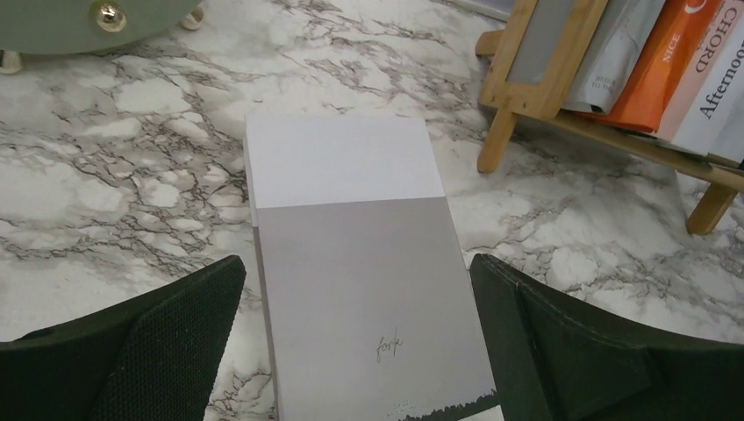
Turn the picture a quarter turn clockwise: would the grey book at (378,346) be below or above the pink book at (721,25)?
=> above
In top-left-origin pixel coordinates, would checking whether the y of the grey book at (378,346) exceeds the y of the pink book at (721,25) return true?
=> yes
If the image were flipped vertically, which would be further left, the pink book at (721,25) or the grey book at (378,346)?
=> the grey book
